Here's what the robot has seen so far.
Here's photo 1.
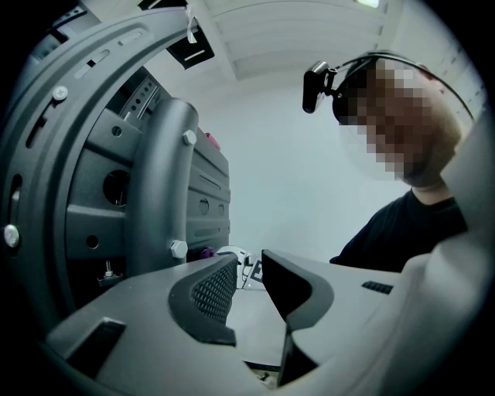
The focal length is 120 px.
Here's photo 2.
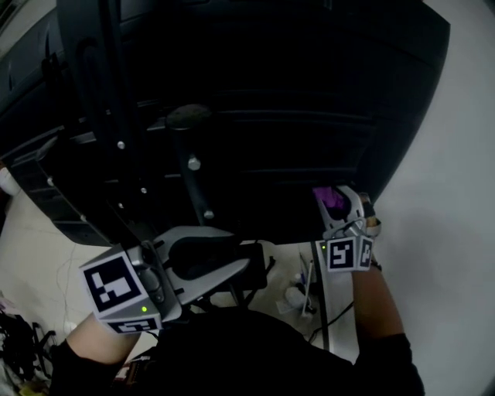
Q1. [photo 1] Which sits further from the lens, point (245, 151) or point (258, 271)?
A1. point (245, 151)

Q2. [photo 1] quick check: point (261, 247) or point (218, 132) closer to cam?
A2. point (261, 247)

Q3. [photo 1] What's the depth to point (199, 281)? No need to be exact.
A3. 6 centimeters

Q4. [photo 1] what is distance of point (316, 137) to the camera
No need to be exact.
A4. 79 centimeters

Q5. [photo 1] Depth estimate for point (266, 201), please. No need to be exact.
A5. 80 centimeters

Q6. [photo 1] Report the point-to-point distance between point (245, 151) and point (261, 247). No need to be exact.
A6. 74 centimeters

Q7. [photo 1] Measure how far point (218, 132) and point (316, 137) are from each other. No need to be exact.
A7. 85 centimeters

